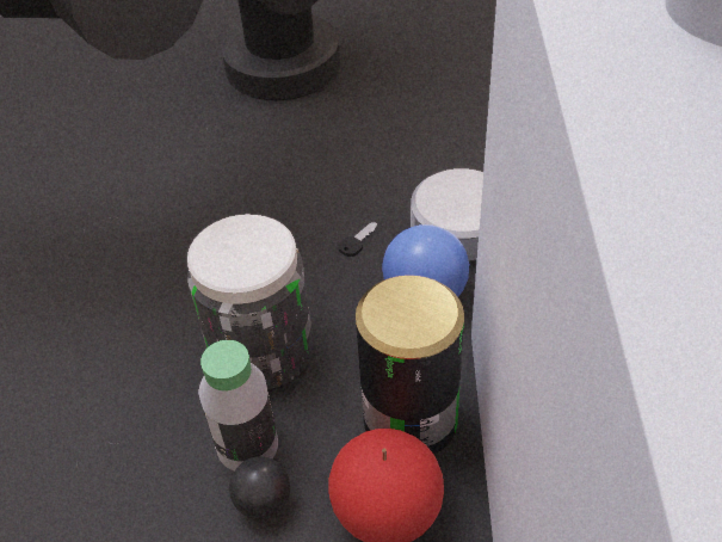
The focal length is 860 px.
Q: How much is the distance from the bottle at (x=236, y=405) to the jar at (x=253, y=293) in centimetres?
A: 7.3 cm
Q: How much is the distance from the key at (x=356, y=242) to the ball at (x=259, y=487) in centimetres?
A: 25.7 cm
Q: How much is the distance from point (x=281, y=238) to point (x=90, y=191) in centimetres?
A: 30.0 cm
